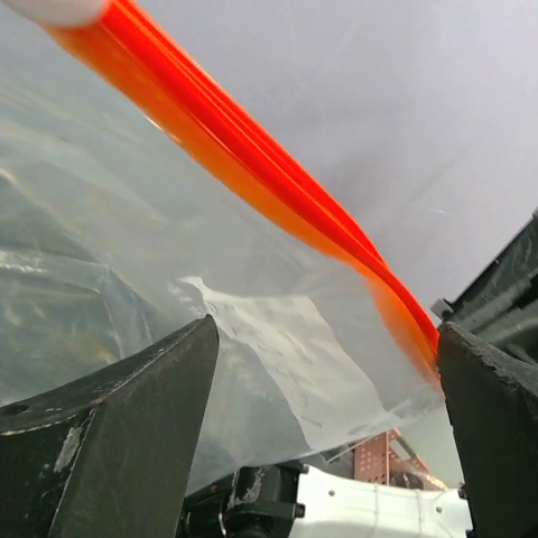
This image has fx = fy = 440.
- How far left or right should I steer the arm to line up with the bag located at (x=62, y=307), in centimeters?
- Around 29.4 cm left.
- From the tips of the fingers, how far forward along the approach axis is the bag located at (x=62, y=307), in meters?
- 0.195 m more.
